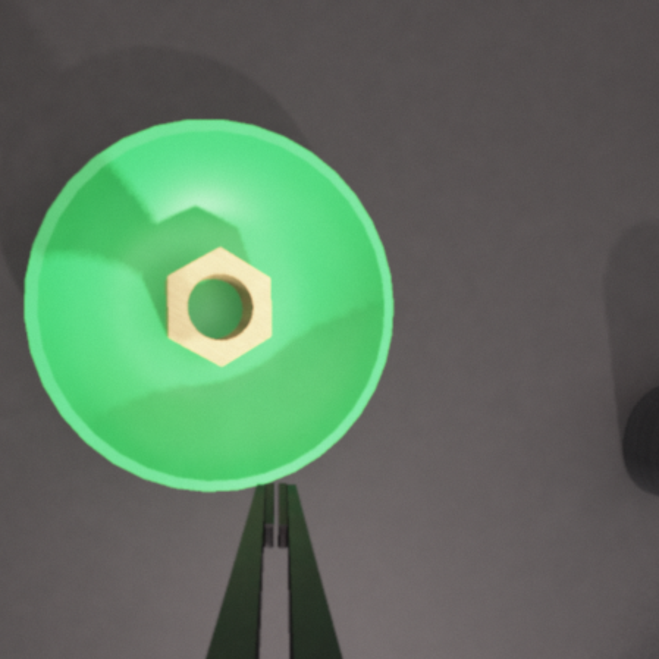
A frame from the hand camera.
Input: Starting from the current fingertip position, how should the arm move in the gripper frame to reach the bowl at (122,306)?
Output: 5.1 centimetres left, 3.6 centimetres up and 5.0 centimetres forward in the gripper frame.
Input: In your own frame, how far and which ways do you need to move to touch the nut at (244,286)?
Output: 1.1 centimetres left, 4.2 centimetres up and 5.0 centimetres forward.
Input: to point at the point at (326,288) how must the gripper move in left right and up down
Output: It needs 1.8 centimetres right and 3.9 centimetres up.
